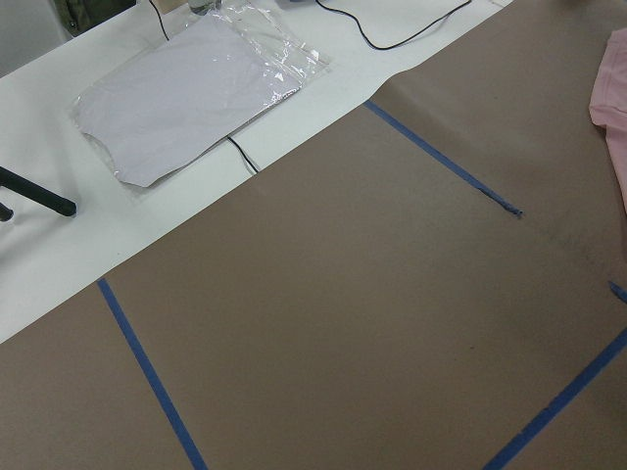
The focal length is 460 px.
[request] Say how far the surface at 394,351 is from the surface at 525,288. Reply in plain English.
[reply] It comes to 5.7 inches.
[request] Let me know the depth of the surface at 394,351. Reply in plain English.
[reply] The surface at 394,351 sits about 17.2 inches away.
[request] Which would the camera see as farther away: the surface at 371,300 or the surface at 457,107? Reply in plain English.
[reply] The surface at 457,107, I'd say.
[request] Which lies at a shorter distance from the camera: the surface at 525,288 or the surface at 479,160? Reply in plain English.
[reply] The surface at 525,288 is nearer the lens.
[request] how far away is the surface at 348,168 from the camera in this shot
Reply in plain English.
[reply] Approximately 22.0 inches.
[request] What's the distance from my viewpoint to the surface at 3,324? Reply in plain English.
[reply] Looks like 24.9 inches.
